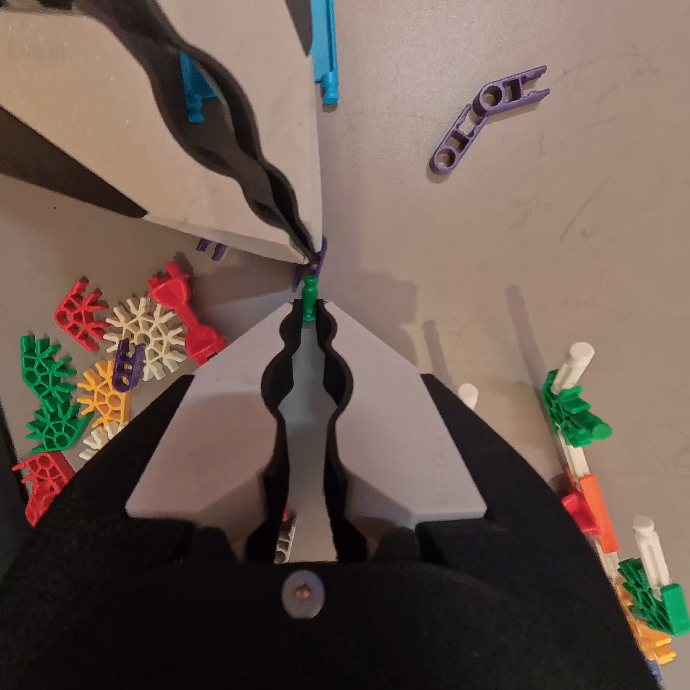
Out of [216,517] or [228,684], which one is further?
[216,517]

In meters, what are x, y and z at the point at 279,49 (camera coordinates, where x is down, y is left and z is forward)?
(-0.071, 0.016, 0.086)

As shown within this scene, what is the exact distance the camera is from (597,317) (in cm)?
16.0

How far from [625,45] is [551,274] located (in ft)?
0.26

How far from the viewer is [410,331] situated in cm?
16.1

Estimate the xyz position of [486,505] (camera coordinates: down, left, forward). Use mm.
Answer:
(28, -24, 68)

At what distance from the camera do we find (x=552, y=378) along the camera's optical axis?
0.14 meters

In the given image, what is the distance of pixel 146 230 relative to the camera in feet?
0.49

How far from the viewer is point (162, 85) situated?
0.14m

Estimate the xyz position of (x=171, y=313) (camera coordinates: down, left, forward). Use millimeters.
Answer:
(-14, 77, 153)

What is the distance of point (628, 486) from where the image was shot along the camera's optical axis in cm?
17.6

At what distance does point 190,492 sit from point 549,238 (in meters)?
0.15

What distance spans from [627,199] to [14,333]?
268 mm

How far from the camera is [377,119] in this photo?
14.3 cm

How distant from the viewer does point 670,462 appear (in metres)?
0.17

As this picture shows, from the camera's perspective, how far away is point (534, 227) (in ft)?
0.50

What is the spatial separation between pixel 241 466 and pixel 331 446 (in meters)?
0.02

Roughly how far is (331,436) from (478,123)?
0.13m

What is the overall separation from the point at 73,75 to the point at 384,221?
10.9 cm
